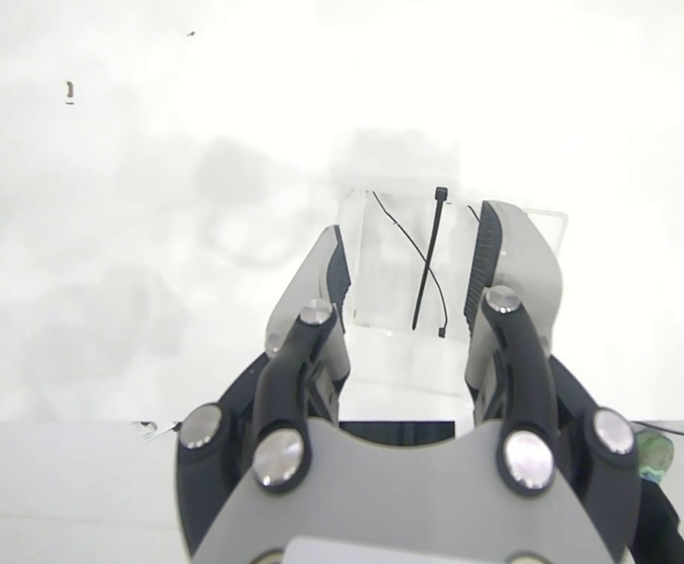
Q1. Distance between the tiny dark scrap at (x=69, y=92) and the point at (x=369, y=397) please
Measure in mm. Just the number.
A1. 244

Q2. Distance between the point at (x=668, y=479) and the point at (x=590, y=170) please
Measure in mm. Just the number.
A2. 1365

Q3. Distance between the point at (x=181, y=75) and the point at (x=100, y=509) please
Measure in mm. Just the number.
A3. 1817

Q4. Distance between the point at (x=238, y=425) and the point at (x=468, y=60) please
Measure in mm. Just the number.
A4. 166

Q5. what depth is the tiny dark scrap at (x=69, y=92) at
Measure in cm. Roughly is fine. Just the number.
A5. 20

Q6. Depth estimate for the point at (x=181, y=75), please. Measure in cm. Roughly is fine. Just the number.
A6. 18

